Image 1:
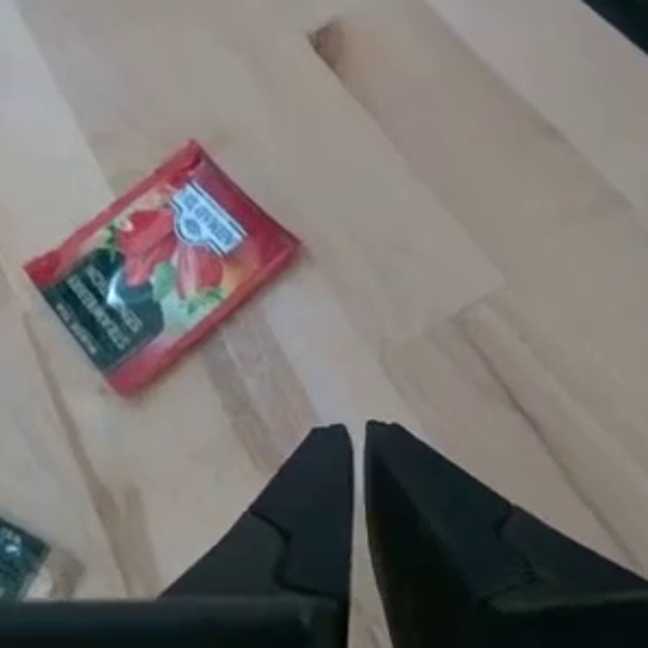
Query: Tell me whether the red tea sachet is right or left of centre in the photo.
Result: Left
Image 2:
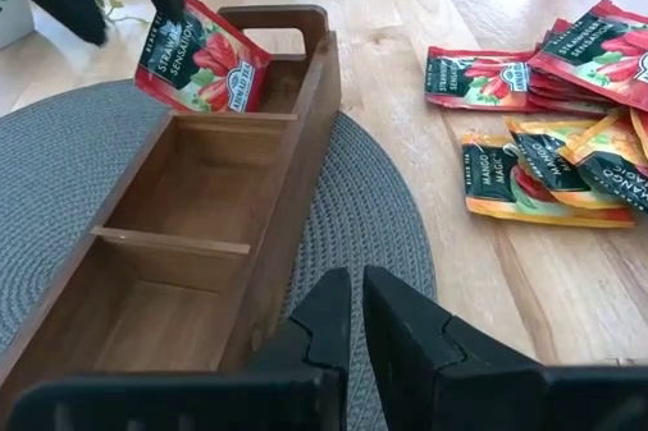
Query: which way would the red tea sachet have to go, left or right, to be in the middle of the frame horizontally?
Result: Right
